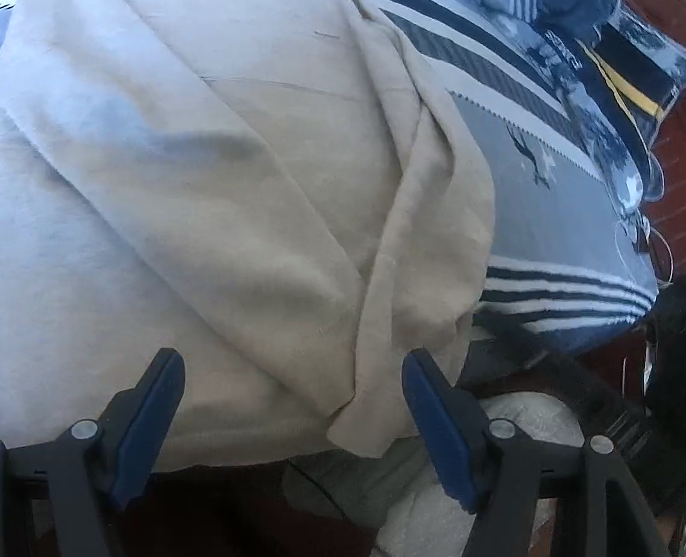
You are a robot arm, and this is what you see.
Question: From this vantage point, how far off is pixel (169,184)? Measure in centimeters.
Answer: 20.5 cm

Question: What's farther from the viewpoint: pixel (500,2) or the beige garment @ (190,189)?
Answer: pixel (500,2)

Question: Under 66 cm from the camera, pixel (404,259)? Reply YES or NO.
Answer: YES

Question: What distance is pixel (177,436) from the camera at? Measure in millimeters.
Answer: 177 mm

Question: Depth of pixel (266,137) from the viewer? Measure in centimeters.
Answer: 25.9 cm

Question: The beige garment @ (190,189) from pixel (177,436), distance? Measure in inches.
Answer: 5.8 in

